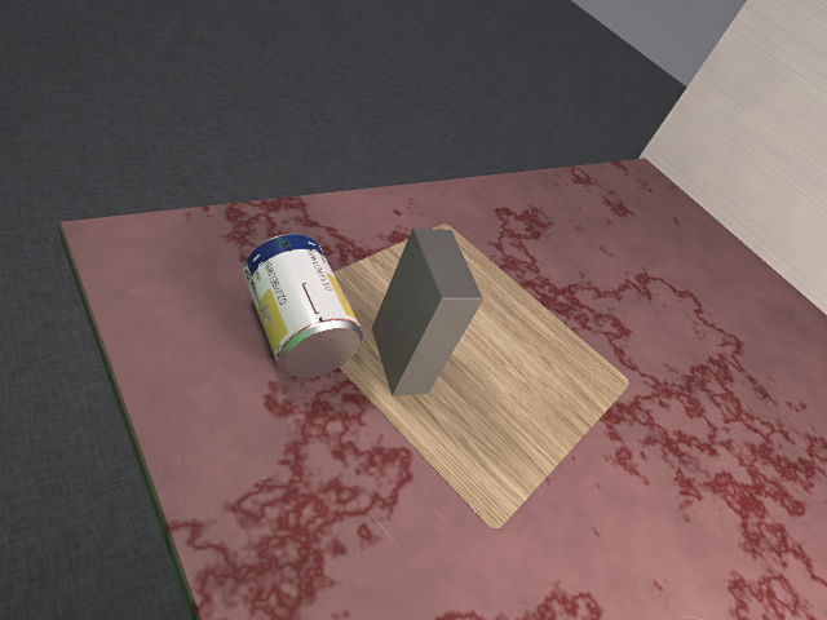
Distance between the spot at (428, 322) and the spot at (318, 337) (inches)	3.5
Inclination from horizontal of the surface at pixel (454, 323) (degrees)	90
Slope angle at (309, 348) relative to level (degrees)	90
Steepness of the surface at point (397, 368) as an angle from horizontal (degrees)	90
